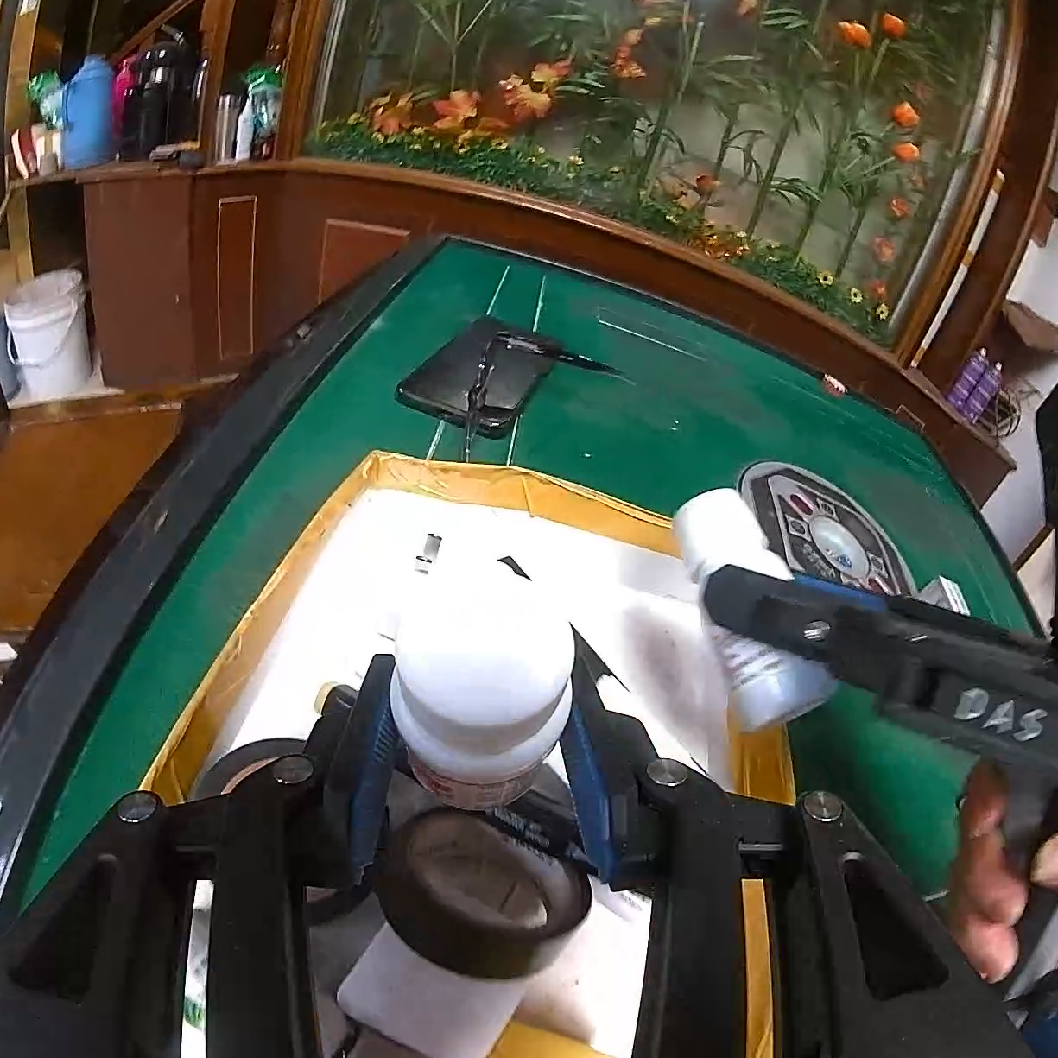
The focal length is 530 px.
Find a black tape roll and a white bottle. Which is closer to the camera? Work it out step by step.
Black tape roll: pixel (476, 900), depth ≈ 11.7 cm
White bottle: pixel (485, 650), depth ≈ 8.3 cm
Compare the depths: 8.3 < 11.7
Closer to the camera: white bottle
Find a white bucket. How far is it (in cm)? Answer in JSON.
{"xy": [44, 315], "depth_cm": 112.1}
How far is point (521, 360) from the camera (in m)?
0.38
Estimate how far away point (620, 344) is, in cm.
47.2
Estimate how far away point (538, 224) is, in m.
1.10
